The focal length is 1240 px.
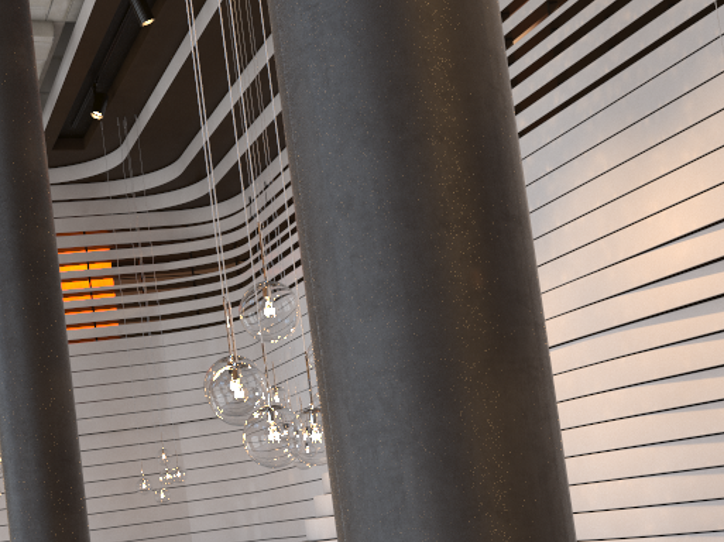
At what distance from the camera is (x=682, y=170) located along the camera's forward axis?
266 inches

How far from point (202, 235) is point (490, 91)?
12972 mm

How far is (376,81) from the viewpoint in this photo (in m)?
1.90

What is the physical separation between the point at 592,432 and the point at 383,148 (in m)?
6.06

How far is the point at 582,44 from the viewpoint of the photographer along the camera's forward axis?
762cm

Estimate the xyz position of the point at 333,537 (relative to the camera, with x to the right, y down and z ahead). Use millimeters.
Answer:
(-221, 2074, 9564)

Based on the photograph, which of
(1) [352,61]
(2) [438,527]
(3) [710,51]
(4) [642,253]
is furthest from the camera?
(4) [642,253]

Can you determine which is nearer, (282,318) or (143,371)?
(282,318)

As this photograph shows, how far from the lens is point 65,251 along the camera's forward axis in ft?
48.0

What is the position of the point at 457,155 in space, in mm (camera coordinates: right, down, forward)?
(144, -170, 1887)

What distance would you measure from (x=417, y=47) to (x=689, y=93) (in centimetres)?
510

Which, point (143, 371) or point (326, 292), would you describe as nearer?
point (326, 292)

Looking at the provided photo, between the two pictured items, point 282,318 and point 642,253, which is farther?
point 642,253

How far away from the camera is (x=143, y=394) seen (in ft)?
46.4

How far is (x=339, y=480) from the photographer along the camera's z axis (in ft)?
6.21

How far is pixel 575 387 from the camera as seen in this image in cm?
780

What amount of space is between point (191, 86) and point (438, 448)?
413 inches

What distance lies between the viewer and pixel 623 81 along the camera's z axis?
7.24 metres

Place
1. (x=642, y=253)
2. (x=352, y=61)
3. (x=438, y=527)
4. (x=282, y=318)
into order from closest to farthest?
(x=438, y=527) < (x=352, y=61) < (x=282, y=318) < (x=642, y=253)

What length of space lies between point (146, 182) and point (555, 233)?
7548 millimetres

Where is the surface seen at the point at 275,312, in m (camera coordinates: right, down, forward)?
(-0.23, 0.11, 3.37)

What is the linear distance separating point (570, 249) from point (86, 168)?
26.1 ft

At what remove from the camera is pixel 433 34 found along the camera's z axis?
1919mm
